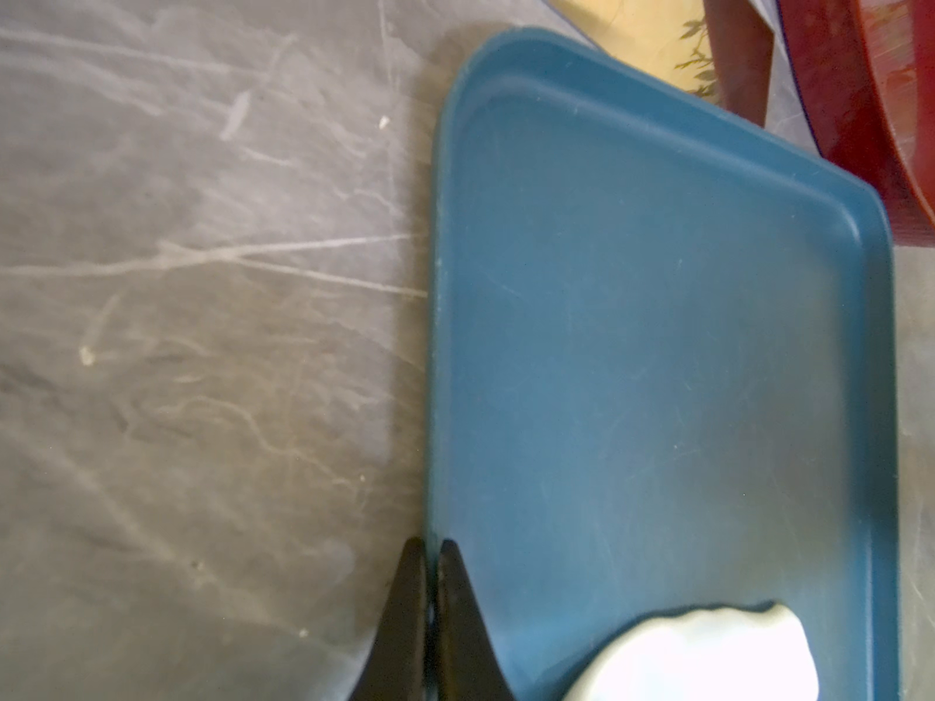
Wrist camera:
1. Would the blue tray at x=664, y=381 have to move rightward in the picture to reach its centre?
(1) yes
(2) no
(2)
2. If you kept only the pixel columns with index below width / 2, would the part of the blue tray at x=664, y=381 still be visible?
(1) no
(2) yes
(1)
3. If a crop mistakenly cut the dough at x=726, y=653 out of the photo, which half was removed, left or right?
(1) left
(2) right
(2)
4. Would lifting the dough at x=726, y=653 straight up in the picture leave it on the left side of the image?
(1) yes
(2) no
(2)
